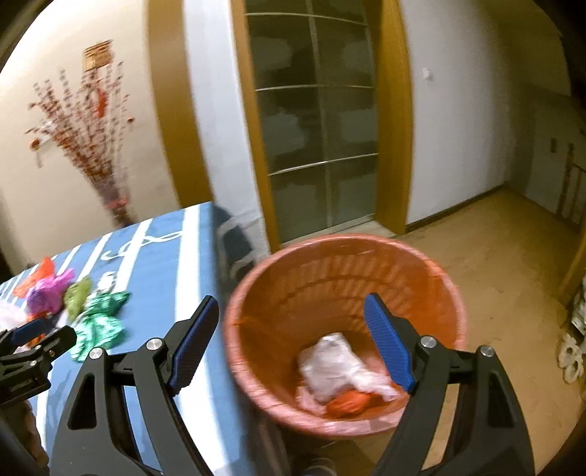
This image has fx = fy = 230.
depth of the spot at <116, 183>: 501 mm
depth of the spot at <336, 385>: 340 mm
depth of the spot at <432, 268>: 259 mm
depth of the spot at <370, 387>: 309 mm
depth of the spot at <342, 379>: 339 mm
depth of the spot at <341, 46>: 1042 mm
